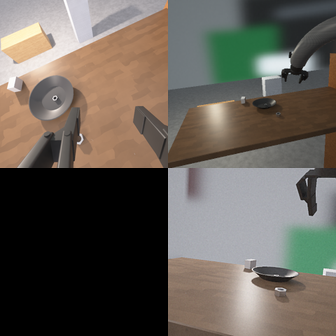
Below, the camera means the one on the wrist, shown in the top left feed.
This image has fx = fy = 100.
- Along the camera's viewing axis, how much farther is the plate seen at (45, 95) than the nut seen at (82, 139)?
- 9.4 cm
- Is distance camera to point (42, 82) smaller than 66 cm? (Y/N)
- Y
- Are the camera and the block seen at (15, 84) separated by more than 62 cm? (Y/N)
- N
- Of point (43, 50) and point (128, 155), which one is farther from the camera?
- Point (43, 50)
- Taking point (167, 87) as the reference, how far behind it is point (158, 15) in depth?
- 13.4 cm
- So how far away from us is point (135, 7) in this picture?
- 189.7 cm
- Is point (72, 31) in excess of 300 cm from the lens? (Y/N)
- N
